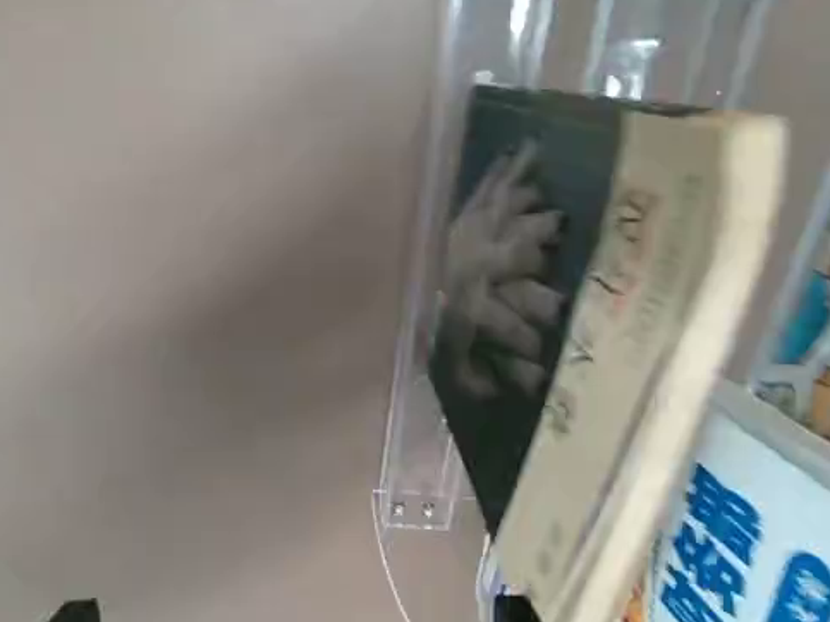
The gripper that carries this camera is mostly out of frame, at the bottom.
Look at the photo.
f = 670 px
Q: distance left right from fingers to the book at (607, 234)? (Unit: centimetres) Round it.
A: 9 to the right
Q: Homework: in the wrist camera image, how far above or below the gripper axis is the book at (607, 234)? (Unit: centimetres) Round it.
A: 9 up
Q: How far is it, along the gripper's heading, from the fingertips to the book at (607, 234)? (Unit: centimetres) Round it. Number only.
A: 6
